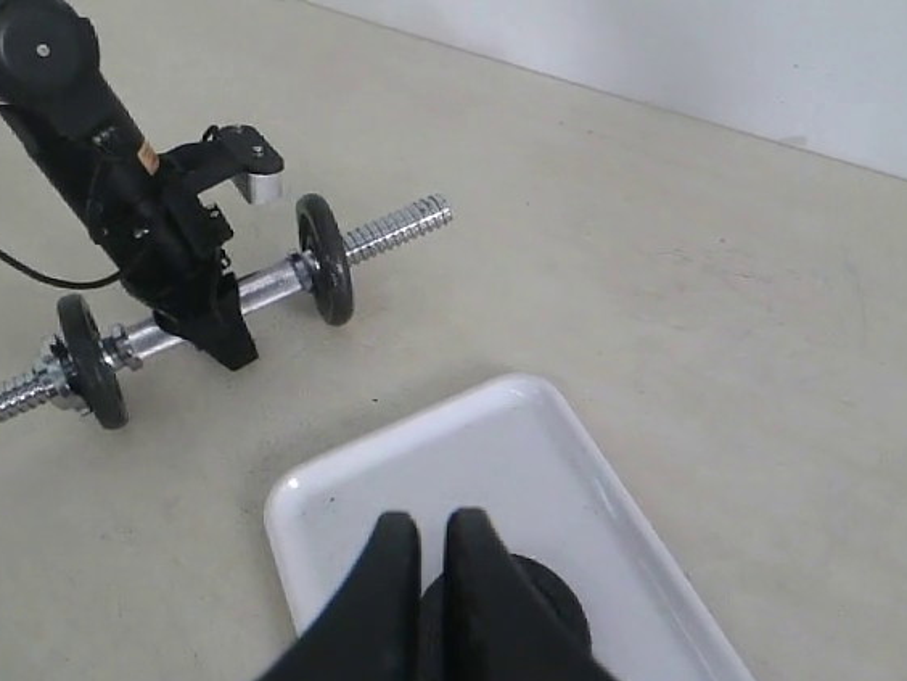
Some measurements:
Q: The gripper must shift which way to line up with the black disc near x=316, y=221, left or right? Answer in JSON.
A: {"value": "left"}
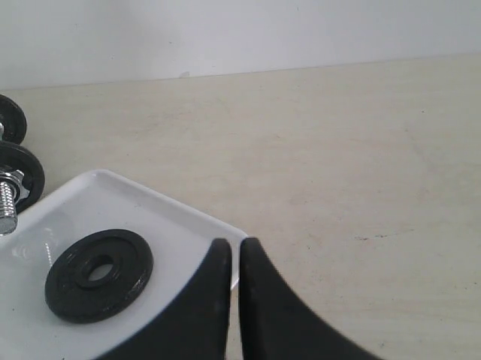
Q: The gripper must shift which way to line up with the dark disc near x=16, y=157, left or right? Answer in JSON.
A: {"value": "left"}
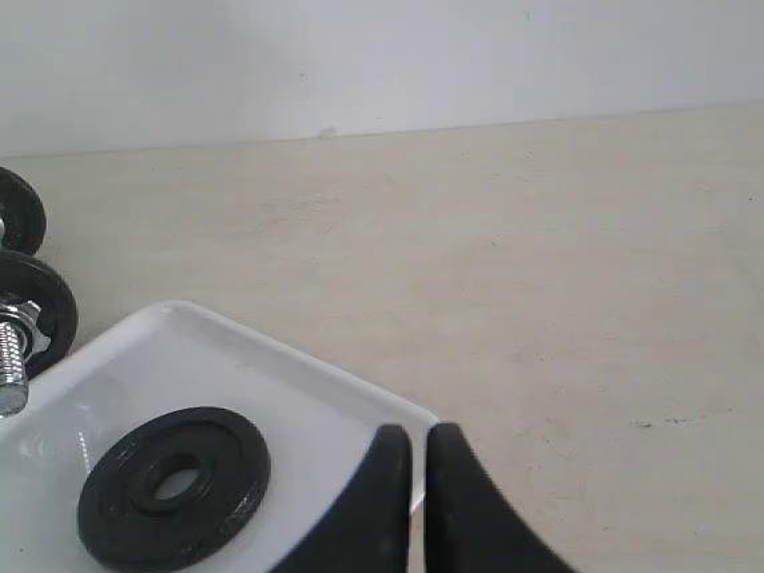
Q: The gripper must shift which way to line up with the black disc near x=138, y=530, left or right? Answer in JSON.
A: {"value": "left"}
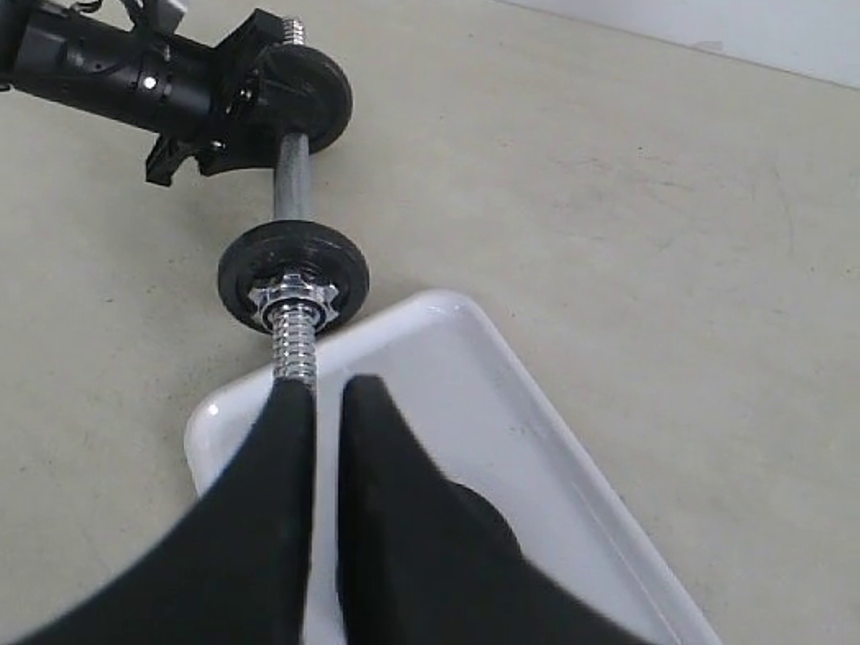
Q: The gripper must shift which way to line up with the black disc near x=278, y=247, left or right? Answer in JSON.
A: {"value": "left"}
